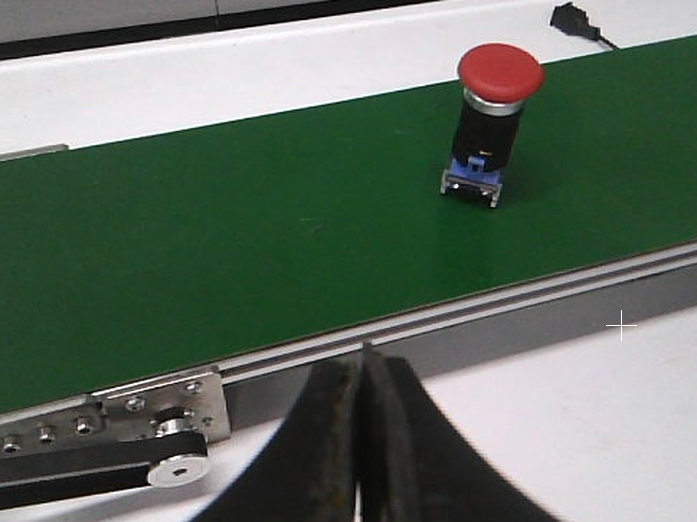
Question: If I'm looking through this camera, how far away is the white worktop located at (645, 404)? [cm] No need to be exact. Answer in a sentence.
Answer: The white worktop located at (645, 404) sits 37 centimetres from the camera.

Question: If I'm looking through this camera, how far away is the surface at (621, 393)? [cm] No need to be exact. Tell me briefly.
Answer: The depth of the surface at (621, 393) is 37 centimetres.

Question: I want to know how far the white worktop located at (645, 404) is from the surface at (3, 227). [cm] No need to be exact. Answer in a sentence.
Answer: As the crow flies, the white worktop located at (645, 404) to the surface at (3, 227) is 34 centimetres.

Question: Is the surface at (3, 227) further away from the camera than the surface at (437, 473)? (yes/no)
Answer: Yes.

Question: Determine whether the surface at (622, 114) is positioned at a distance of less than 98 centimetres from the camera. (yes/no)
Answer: Yes.

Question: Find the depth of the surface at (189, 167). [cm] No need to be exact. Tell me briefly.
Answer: The surface at (189, 167) is at a depth of 37 centimetres.

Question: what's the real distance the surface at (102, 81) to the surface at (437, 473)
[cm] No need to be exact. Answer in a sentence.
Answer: Taking depth into account, the surface at (102, 81) and the surface at (437, 473) are 50 centimetres apart.

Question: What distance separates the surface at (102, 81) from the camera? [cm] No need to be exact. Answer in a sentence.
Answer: From the viewpoint of this photo, the surface at (102, 81) is 52 centimetres away.

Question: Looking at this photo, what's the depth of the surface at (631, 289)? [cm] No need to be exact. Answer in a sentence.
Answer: Measured from the camera, the surface at (631, 289) is 39 centimetres away.

